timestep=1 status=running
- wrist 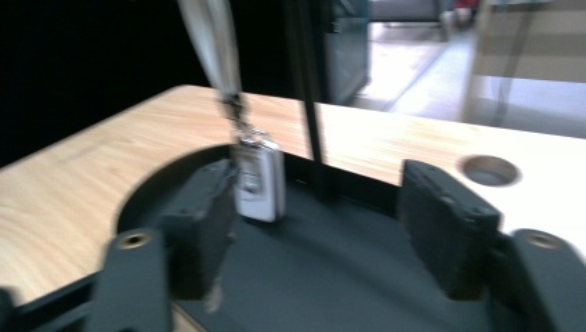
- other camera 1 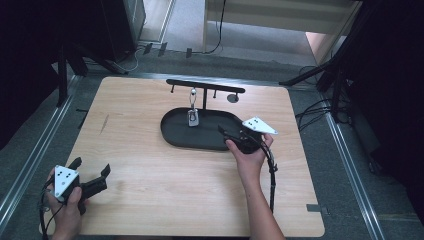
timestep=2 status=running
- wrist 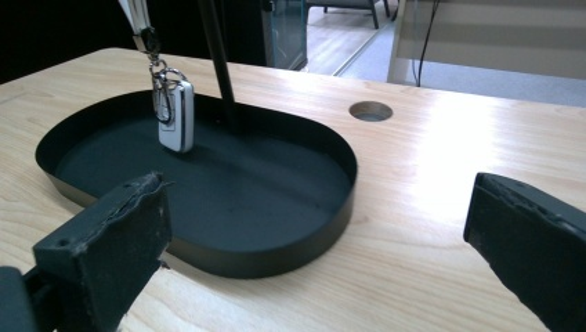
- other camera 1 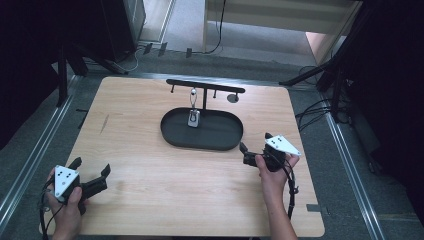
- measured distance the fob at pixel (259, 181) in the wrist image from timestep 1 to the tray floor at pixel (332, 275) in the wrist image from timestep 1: 8.6 cm
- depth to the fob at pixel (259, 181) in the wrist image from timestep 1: 22.9 cm
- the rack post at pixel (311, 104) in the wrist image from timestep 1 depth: 21.0 cm
